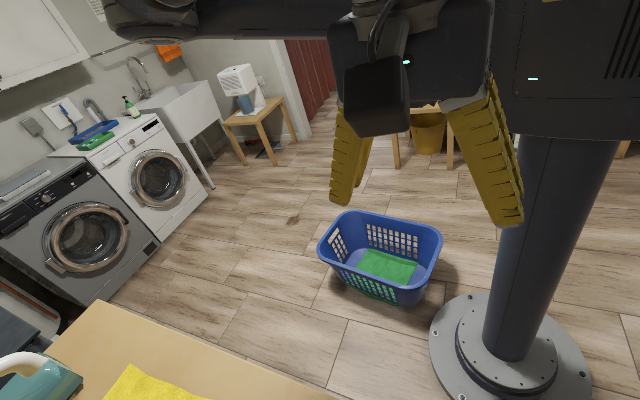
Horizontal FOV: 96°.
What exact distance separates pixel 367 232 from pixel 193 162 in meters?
2.38

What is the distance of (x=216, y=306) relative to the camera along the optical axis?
1.73 metres

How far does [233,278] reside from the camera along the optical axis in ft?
6.11

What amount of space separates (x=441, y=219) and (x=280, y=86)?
1957mm

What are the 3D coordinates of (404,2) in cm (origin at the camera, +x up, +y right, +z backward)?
(9.9, 4.3, -14.5)

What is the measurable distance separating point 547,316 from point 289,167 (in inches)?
84.72

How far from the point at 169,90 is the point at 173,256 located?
5.437 feet

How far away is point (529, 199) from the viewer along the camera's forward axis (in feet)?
1.98

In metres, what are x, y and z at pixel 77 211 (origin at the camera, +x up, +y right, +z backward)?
(-0.070, -1.483, -1.757)

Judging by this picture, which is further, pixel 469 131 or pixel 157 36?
pixel 157 36

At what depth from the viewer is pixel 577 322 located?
118.7cm

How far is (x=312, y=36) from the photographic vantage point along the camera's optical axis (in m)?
0.44

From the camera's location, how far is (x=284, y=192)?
246.1 cm

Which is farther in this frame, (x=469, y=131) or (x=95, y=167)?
(x=95, y=167)

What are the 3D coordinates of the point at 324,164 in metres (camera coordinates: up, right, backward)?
(0.326, 0.041, -2.640)

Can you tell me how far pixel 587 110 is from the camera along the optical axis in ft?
1.39

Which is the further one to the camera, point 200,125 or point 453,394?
point 200,125

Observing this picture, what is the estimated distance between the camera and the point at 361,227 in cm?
169.3

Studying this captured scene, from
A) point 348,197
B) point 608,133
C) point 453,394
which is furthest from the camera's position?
point 453,394

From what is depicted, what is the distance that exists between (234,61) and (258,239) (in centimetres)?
183.8

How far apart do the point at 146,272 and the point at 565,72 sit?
2.48 m

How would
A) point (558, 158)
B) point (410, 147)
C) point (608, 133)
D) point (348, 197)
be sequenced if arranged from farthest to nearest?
point (410, 147), point (558, 158), point (608, 133), point (348, 197)

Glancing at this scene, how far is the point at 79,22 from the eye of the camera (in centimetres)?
223.3
